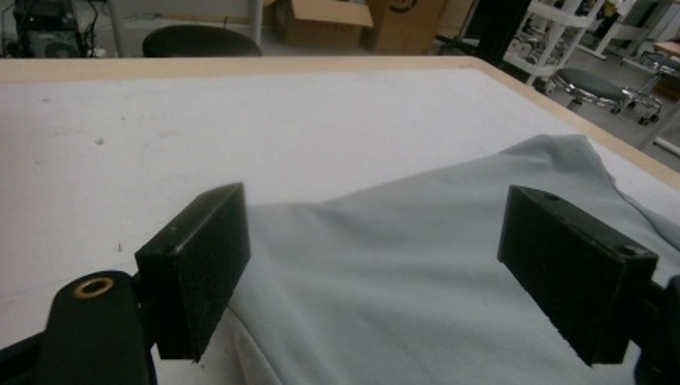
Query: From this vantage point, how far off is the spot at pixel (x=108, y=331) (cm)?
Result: 5 cm
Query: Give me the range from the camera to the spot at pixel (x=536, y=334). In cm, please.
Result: 20 cm
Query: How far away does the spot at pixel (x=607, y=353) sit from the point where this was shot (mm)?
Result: 70 mm
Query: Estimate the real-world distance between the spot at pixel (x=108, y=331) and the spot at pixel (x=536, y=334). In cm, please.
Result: 21 cm
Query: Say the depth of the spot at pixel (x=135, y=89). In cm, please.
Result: 30 cm
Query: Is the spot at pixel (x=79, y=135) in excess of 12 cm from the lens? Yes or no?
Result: yes
